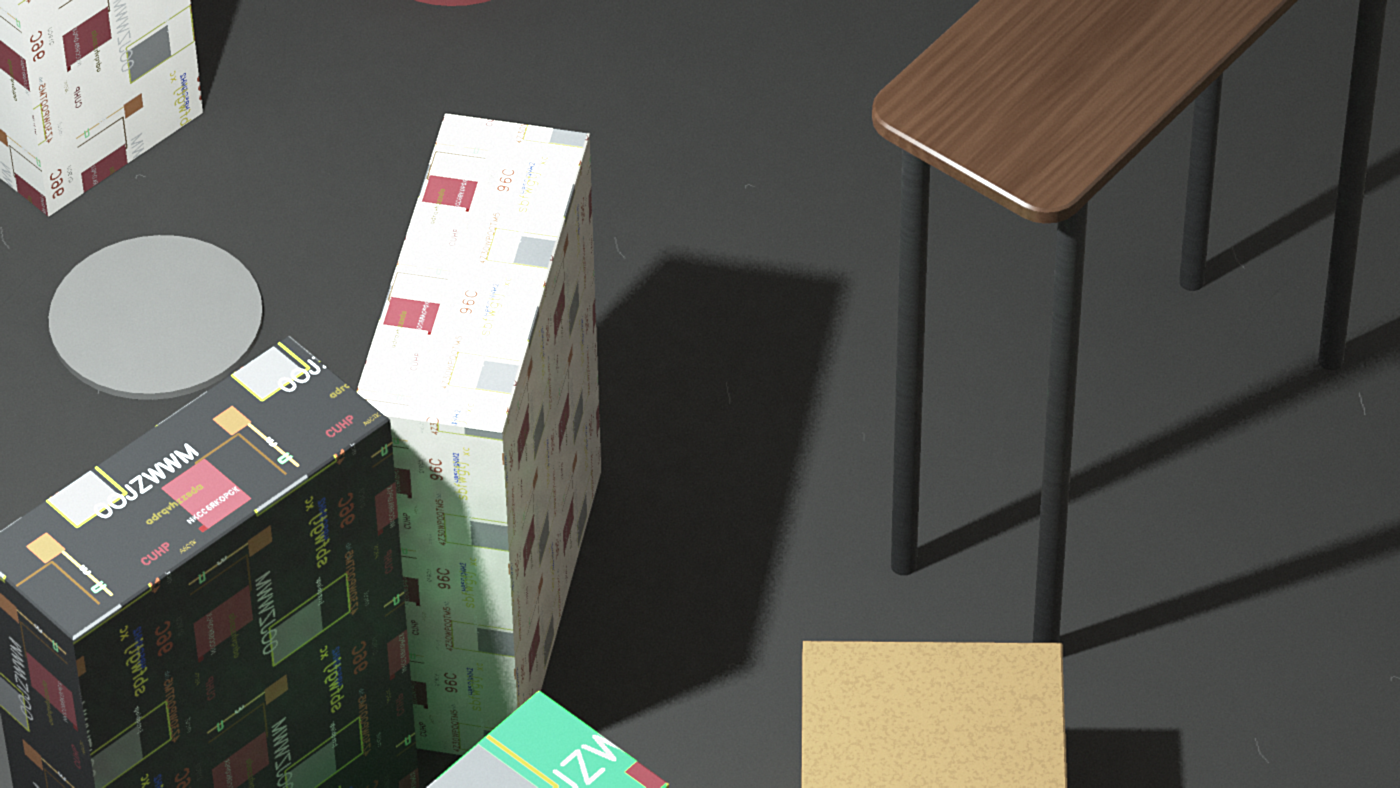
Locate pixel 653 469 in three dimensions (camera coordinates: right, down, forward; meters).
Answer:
(-0.019, 0.032, 2.275)

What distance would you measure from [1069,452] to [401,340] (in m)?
0.266

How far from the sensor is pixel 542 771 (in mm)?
2067

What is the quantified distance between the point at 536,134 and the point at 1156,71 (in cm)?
25.2

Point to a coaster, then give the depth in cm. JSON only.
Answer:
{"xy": [155, 317], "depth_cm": 232.9}

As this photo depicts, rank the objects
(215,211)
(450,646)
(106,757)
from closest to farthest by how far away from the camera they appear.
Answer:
1. (106,757)
2. (450,646)
3. (215,211)

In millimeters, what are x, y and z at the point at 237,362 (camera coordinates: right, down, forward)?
(-197, -13, 2313)

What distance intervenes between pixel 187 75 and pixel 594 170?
7.23 inches

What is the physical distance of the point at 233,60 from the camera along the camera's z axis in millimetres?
2436

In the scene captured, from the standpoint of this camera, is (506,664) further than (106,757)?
Yes

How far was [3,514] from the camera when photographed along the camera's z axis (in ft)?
7.422

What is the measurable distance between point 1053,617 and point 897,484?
8.3cm

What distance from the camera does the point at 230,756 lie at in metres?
2.051

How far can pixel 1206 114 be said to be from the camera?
2257mm

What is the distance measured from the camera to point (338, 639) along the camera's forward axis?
205.9cm

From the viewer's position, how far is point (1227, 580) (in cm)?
223.3

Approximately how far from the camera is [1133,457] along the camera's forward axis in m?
2.277

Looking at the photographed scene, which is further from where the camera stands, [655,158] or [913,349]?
[655,158]
